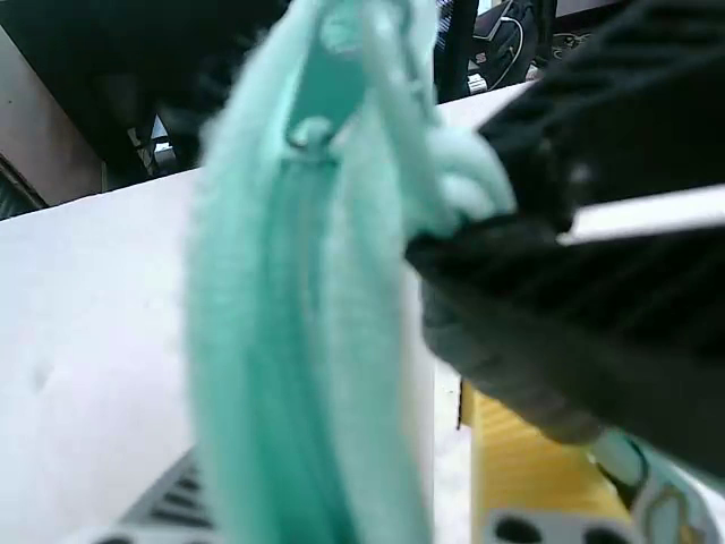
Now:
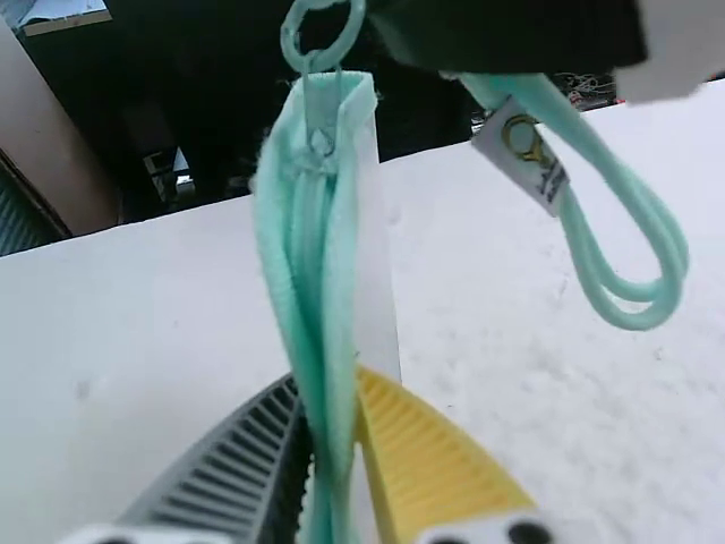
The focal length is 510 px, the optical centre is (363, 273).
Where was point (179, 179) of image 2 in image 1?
[158, 147]
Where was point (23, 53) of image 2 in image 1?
out of view
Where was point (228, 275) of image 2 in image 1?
[204, 250]
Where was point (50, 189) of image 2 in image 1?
[25, 163]
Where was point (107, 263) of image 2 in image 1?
[70, 239]
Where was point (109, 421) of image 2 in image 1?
[68, 417]
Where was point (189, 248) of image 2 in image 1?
[162, 220]
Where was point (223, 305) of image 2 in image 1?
[199, 283]
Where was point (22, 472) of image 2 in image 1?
out of view
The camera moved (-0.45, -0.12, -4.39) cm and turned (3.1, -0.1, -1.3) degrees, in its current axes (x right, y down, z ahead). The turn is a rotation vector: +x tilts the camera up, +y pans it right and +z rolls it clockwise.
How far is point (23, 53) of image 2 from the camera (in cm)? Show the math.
Match in image 1: out of view, so can't triangulate
Estimated depth: about 106.1 cm
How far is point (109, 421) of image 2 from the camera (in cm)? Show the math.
Match in image 1: (68, 417)
Lens distortion: small
With the camera's turn undone = (68, 417) rotated by (-3.1, 0.1, 1.3) degrees = (61, 440)
Disparity in x = 61 - 109 = -48 px
Pixels from centre = 61 - 363 = -302 px
Depth = (focal length * move right - pixels from centre * move ahead) / disparity = (510 * (-0.45) - (-302) * (-4.39)) / (-48) = (-229.5 - 1325.78) / (-48) = -1555.28 / (-48) = 32.4 cm
